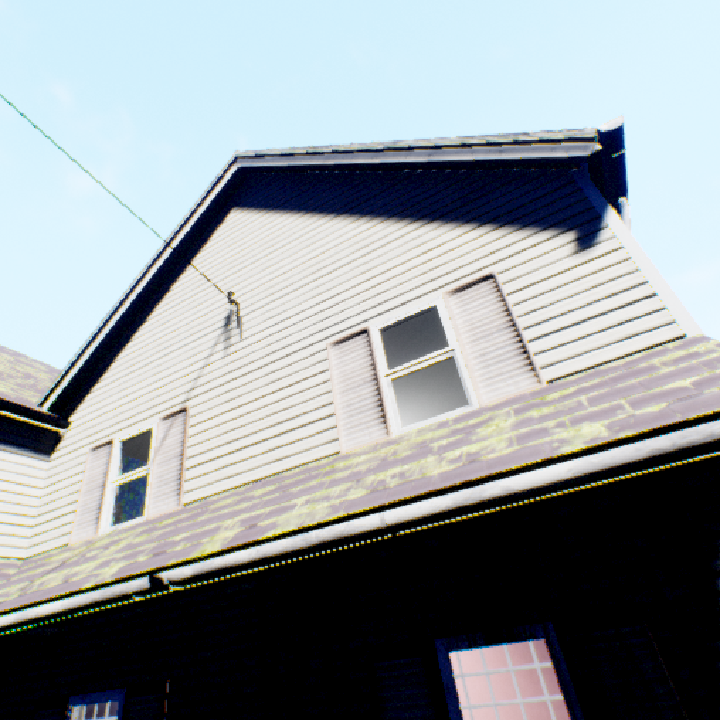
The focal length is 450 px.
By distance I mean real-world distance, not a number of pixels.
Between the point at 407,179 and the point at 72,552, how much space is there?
24.6ft

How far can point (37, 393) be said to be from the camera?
9.65 meters

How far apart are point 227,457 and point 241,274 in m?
3.36

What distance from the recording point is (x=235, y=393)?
6838 mm

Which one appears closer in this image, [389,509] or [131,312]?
[389,509]

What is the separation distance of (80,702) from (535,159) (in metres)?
8.80

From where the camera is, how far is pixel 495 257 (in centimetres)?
563

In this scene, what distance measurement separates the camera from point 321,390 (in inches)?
239

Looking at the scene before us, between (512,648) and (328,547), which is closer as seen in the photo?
(328,547)

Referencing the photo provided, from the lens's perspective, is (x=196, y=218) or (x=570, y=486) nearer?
(x=570, y=486)

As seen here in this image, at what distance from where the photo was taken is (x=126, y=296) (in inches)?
347

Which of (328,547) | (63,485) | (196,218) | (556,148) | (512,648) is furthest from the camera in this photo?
(196,218)

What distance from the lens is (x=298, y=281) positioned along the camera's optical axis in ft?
23.7

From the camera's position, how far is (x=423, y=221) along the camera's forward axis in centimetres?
644

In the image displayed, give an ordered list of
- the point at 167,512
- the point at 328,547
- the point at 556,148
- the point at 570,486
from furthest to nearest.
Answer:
the point at 167,512
the point at 556,148
the point at 328,547
the point at 570,486

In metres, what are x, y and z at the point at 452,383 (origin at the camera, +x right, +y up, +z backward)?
(1.87, -0.44, -9.37)

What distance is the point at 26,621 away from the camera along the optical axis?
4910 millimetres

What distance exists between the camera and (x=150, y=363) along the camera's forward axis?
27.0ft

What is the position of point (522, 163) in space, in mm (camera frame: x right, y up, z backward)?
(2032, 2479, -5620)

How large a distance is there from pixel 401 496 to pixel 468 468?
0.56 meters

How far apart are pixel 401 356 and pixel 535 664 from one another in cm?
500

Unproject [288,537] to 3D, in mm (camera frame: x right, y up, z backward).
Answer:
(-582, -1415, -3751)

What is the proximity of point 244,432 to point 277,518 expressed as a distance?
88.4 inches
